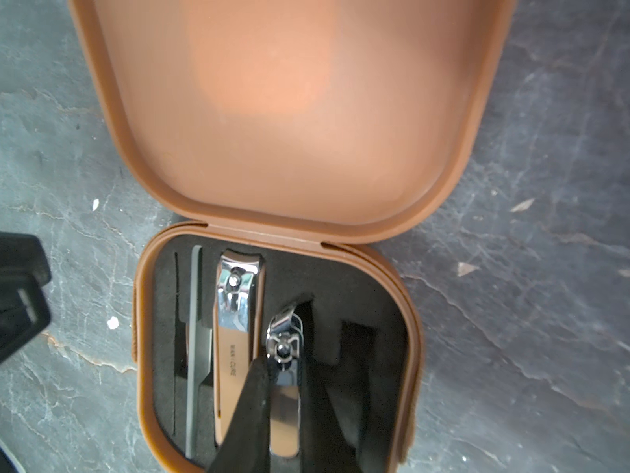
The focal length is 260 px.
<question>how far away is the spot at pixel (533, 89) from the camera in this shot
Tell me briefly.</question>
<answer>0.086 m from the camera.</answer>
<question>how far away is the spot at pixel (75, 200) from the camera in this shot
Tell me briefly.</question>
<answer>0.127 m from the camera.</answer>
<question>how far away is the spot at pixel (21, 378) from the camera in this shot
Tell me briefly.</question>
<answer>0.157 m from the camera.</answer>
